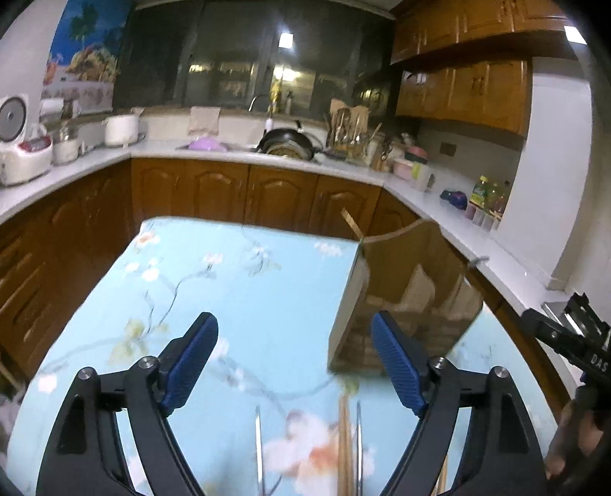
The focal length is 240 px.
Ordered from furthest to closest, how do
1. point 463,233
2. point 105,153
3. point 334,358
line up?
point 105,153 → point 463,233 → point 334,358

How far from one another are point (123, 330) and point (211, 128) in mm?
1609

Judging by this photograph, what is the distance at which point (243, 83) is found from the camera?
1463 mm

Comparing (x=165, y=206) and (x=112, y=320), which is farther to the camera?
(x=165, y=206)

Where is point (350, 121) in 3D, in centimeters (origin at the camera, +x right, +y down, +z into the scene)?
(29.6, -80.6, 137.4)

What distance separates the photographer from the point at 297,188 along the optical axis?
121.0 cm

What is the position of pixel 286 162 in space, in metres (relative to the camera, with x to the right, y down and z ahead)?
(-0.092, -0.422, 1.138)

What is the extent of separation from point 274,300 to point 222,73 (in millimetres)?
1859

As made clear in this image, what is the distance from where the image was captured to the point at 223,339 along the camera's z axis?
0.863 feet

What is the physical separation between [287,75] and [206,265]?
1.720 meters

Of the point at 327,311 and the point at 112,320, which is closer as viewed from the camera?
the point at 112,320

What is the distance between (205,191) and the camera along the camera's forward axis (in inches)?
45.80

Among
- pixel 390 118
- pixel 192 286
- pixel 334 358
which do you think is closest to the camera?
pixel 334 358

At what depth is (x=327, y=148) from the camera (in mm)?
1462

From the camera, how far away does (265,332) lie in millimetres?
290

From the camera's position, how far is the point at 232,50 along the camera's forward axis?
132.1 centimetres

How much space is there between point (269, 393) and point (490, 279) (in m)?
0.599

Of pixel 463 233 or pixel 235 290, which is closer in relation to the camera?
pixel 235 290

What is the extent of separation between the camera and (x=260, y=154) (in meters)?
1.178

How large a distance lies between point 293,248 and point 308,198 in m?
0.800

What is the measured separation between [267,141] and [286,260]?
993 mm

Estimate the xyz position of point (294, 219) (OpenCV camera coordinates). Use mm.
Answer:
(-62, -154, 1296)

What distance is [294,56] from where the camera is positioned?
1403mm
